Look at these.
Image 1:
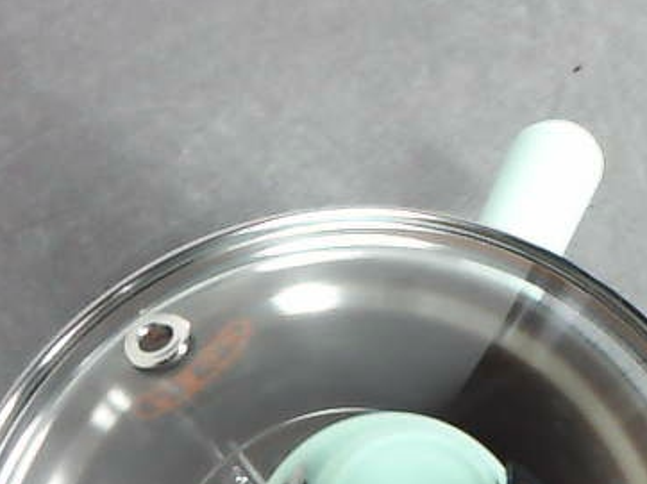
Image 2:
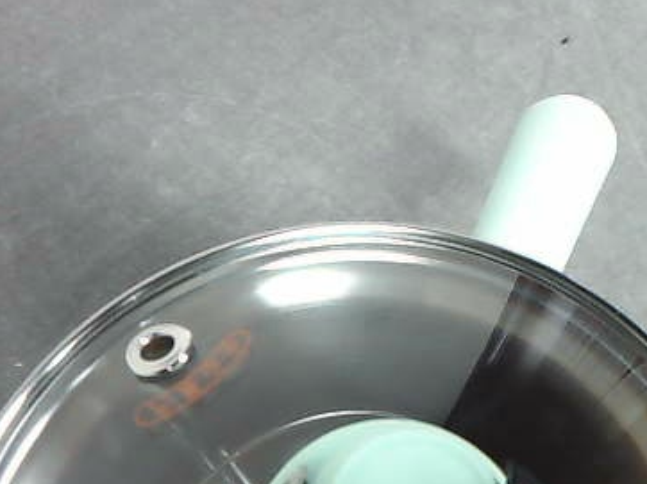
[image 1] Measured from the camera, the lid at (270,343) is 18cm away.
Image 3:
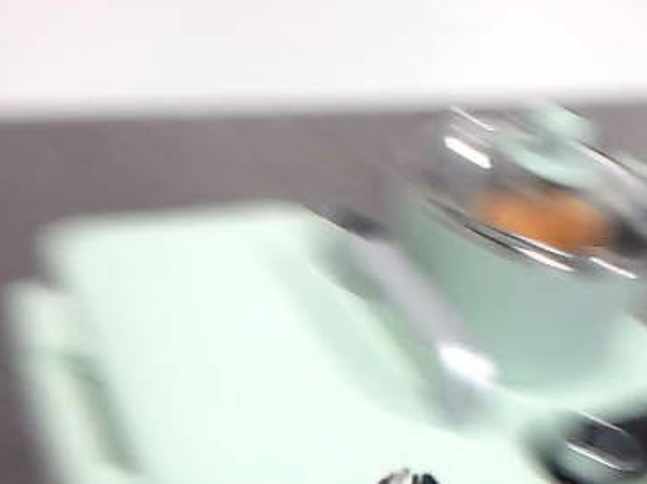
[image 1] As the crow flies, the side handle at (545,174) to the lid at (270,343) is 12cm.
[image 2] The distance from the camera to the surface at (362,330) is 19cm.
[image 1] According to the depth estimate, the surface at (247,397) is 18cm from the camera.
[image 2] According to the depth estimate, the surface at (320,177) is 37cm from the camera.
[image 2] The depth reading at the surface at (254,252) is 19cm.
